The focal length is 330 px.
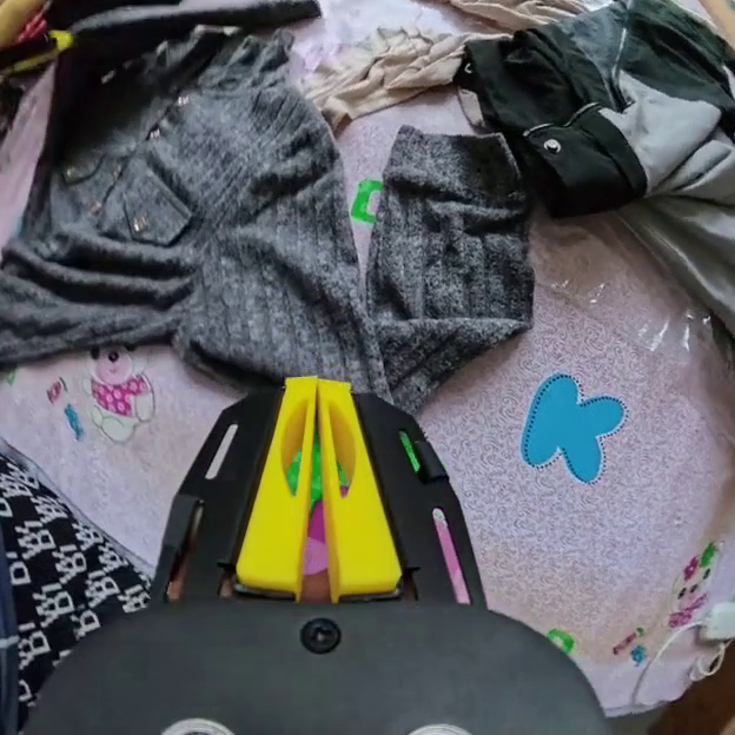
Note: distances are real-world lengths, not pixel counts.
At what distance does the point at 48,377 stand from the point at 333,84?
50.9 centimetres

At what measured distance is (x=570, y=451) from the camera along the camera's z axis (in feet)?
0.915

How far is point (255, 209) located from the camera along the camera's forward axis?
28.9 centimetres

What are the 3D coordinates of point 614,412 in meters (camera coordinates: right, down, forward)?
(0.241, 0.040, 0.277)

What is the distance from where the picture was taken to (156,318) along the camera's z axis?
11.53 inches

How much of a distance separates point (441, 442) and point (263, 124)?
14.61 inches

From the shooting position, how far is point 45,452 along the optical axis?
0.302m

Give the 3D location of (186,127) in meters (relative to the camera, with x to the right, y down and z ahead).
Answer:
(-0.204, -0.293, 0.301)

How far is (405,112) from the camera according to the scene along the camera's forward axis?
30.1cm

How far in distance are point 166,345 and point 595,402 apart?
0.426 metres

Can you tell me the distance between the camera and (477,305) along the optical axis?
0.284 m

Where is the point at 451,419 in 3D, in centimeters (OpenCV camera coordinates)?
(7.5, 4.5, 28.8)

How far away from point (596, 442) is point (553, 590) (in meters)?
0.156

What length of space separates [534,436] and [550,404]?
32 mm

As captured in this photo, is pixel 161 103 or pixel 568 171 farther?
pixel 161 103

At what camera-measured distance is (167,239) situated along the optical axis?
0.974 ft

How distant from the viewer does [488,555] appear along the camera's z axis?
278 mm

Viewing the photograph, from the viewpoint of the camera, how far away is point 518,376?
0.935ft

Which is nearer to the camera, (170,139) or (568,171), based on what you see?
(568,171)

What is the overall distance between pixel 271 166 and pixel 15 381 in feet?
1.569
